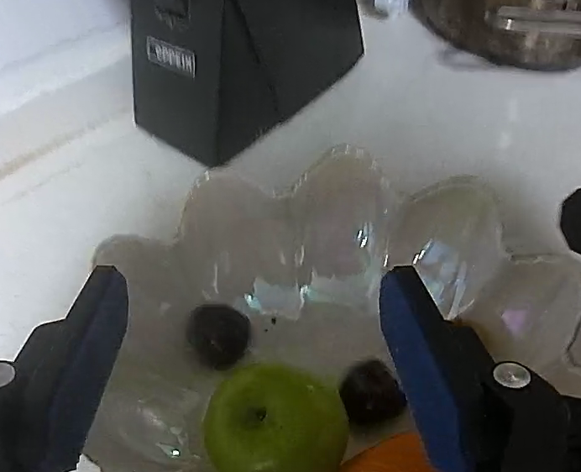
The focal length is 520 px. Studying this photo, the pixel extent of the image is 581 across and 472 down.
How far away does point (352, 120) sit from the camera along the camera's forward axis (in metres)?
0.357

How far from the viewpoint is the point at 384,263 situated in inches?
9.29

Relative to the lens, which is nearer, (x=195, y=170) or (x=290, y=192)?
(x=290, y=192)

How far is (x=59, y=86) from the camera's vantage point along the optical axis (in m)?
0.311

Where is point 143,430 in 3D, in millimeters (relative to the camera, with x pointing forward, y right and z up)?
(175, -51, -73)

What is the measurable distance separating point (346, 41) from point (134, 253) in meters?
0.244

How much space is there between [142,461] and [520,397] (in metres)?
0.135

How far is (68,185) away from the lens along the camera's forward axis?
1.020 ft

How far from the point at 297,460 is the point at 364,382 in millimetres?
45

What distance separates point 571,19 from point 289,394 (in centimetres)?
35.4

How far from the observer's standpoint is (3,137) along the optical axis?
300 mm

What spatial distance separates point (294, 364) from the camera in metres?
0.219

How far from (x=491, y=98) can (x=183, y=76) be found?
9.56 inches

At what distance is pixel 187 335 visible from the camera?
21.2cm

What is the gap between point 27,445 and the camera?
0.067 m

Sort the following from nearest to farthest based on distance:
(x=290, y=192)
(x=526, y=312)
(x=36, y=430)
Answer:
1. (x=36, y=430)
2. (x=526, y=312)
3. (x=290, y=192)

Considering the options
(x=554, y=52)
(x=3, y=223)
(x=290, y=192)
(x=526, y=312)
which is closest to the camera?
(x=526, y=312)

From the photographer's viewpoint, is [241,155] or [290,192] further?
[241,155]

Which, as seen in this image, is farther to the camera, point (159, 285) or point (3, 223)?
point (3, 223)

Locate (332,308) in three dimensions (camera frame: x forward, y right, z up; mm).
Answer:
(238, 19, -34)

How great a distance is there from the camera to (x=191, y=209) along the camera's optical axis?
218mm

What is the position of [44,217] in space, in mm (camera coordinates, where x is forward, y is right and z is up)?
(292, -150, 8)

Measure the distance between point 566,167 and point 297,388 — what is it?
261mm
